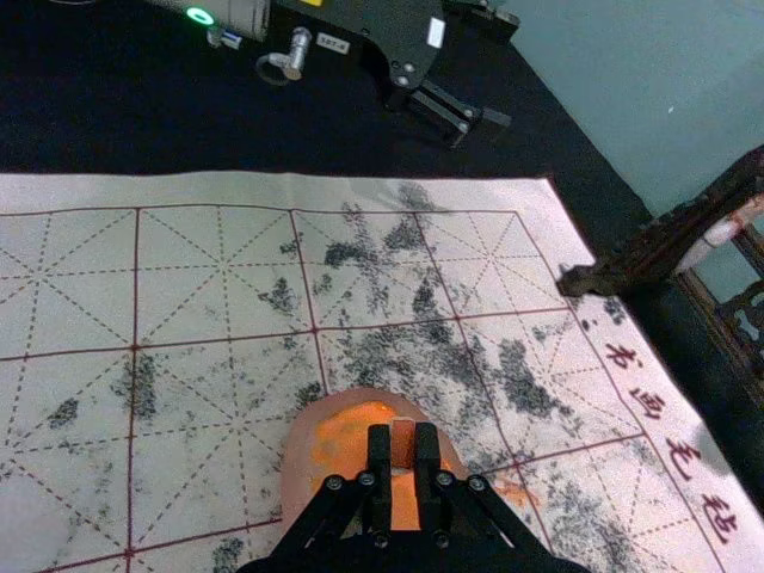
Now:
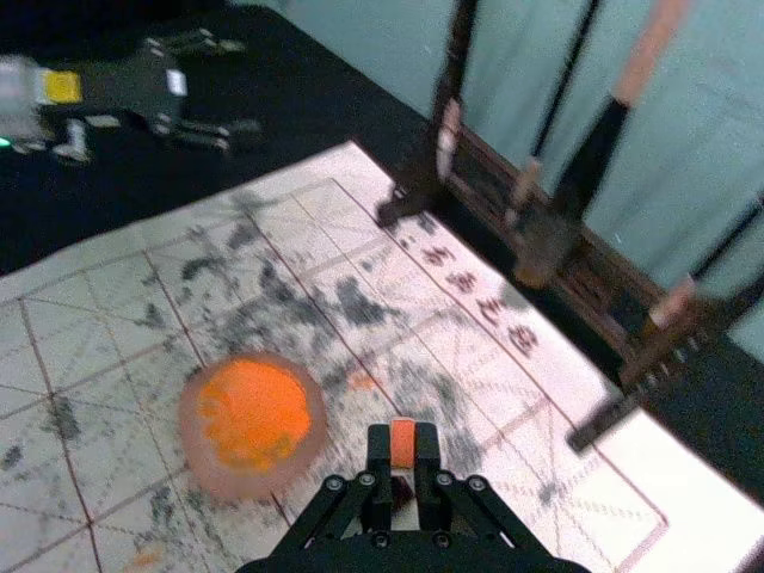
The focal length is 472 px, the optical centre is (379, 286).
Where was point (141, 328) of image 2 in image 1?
[263, 305]
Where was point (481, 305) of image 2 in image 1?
[670, 443]
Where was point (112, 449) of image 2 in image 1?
[188, 455]
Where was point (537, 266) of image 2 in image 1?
out of view
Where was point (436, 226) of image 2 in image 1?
[625, 319]
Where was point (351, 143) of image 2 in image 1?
[544, 181]
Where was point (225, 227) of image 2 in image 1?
[385, 219]
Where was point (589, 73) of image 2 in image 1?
out of view
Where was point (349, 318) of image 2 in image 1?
[509, 394]
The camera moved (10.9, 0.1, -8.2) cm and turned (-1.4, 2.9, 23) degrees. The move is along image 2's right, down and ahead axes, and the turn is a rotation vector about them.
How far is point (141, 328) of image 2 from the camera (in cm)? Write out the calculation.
Match in image 1: (263, 305)
Lens distortion: small
Corrected for the turn = (263, 305) rotated by (1.4, -2.9, -23) degrees = (253, 343)
Disparity in x = 253 - 141 = 112 px
Pixels from centre = 253 - 379 = -126 px
Depth = (focal length × move right - pixels from centre × move ahead) / disparity = (472 × 10.9 - (-126) × (-8.2)) / 112 = (5144.8 - 1033.2) / 112 = 4111.6 / 112 = 36.7 cm
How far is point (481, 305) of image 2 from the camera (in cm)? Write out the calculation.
Match in image 1: (670, 443)
Lens distortion: small
Corrected for the turn = (670, 443) rotated by (1.4, -2.9, -23) degrees = (671, 309)
Disparity in x = 671 - 481 = 190 px
Pixels from centre = 671 - 379 = 292 px
Depth = (focal length × move right - pixels from centre × move ahead) / disparity = (472 × 10.9 - 292 × (-8.2)) / 190 = (5144.8 - (-2394.4)) / 190 = 7539.2 / 190 = 39.7 cm
